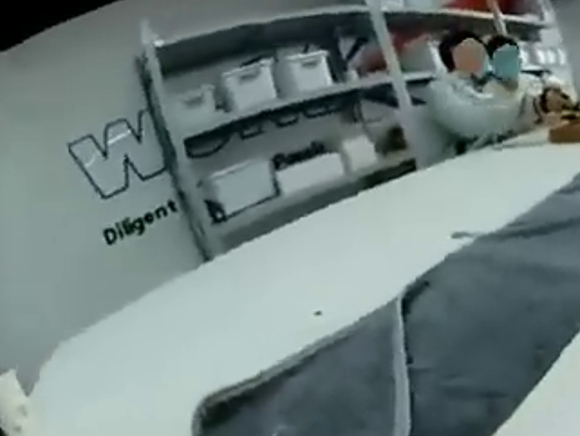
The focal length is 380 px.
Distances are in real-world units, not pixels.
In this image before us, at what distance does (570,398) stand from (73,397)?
1.939 feet

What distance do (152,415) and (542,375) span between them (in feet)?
1.116

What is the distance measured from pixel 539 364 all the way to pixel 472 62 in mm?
1771

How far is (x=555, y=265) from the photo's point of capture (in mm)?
292

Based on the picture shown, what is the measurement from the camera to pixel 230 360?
0.374 meters

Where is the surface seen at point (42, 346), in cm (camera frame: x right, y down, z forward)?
(-170.7, 71.6, 208.0)

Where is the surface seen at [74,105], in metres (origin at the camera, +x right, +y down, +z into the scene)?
(-1.492, -0.835, 2.269)

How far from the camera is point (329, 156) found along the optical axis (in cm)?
259.5

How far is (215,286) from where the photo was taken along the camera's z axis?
696 millimetres

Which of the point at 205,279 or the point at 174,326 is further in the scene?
the point at 205,279

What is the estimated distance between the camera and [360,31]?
3.084 meters

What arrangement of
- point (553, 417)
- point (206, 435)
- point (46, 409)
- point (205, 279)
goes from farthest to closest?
1. point (205, 279)
2. point (46, 409)
3. point (206, 435)
4. point (553, 417)

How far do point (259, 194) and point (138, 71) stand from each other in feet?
4.249

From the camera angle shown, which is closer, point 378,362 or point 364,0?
point 378,362

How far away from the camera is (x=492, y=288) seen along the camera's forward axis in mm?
296

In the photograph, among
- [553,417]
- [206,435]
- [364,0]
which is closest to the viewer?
[553,417]

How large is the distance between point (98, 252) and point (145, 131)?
850 mm

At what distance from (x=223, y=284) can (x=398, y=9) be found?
2700 mm

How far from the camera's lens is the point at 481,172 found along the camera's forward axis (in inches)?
34.25

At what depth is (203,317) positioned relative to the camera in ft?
1.804

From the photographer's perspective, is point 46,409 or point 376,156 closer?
point 46,409

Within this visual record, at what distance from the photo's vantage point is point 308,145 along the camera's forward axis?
9.680 ft

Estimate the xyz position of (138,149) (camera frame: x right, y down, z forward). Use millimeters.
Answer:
(-1040, -502, 2460)
